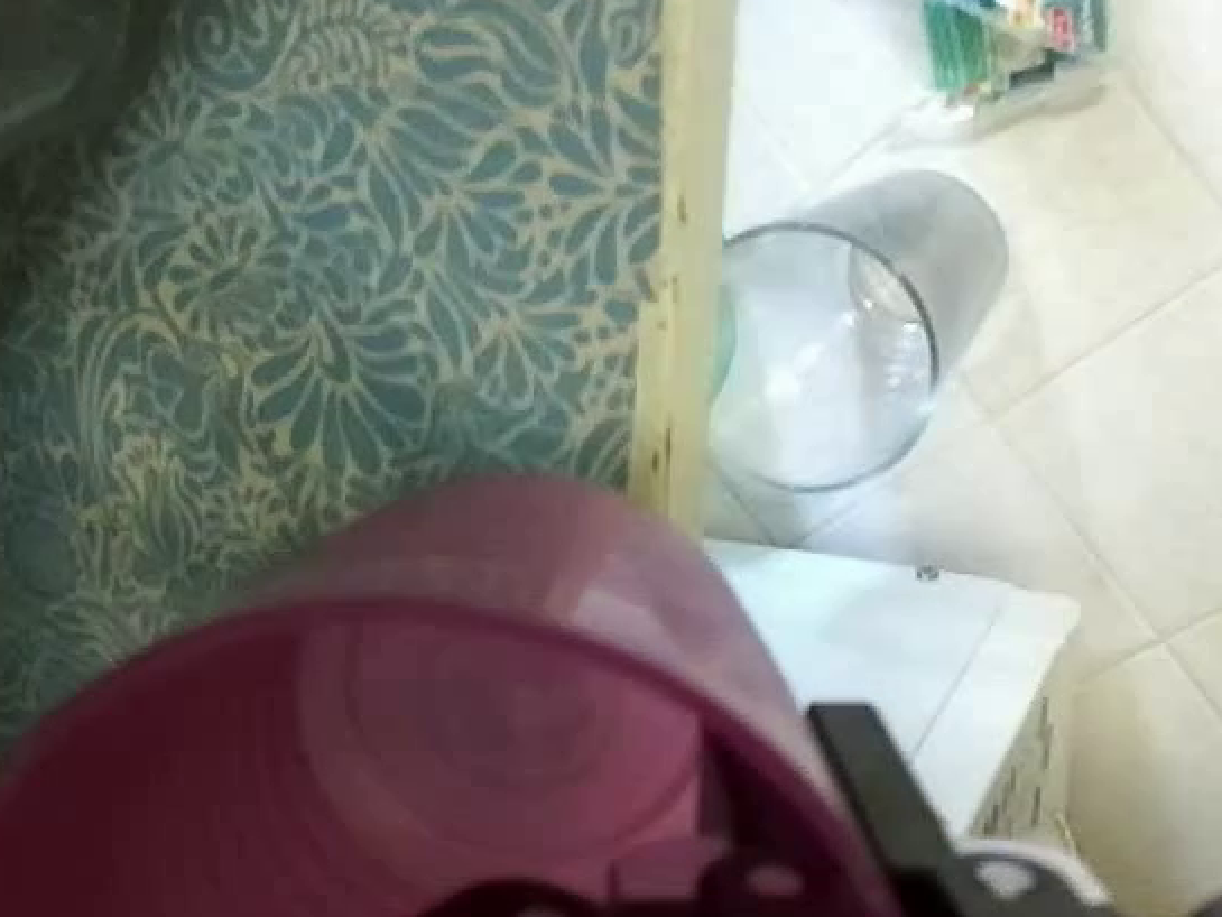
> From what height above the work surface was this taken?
~60.4 centimeters
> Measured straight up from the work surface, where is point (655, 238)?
~36.1 centimeters
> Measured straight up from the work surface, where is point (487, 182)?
~36.2 centimeters
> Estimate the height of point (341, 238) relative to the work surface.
~36.4 centimeters
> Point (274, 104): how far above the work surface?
~36.4 centimeters
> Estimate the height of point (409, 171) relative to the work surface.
~36.3 centimeters
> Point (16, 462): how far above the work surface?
~36.6 centimeters
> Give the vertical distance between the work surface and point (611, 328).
~36.1 centimeters
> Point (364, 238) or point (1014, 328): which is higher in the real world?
point (364, 238)
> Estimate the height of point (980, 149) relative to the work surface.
~0.0 centimeters
